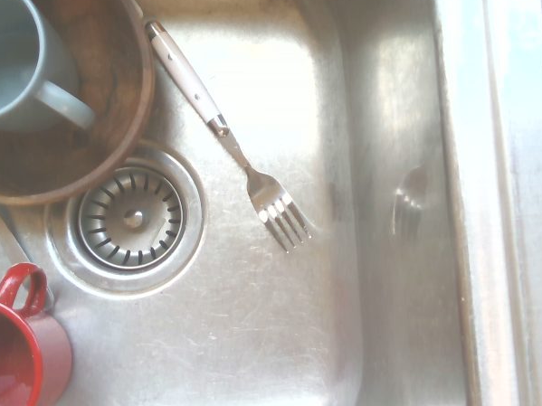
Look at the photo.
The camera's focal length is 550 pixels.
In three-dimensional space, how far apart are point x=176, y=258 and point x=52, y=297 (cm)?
approx. 9.3 cm
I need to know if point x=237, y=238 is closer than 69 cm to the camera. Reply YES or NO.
YES
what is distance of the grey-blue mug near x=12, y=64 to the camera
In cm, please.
approx. 39.0 cm
